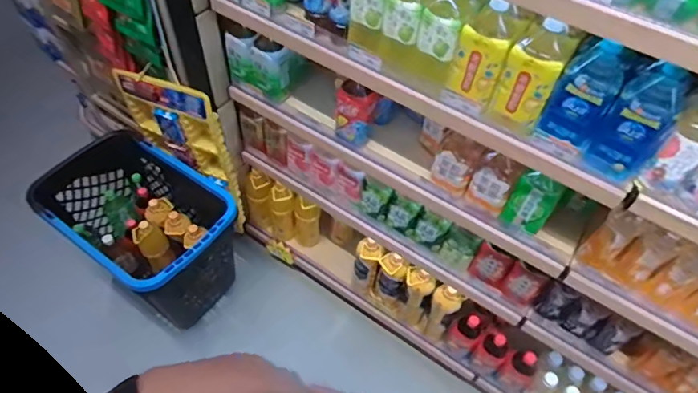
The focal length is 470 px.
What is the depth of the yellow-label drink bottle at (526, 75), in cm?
82.3
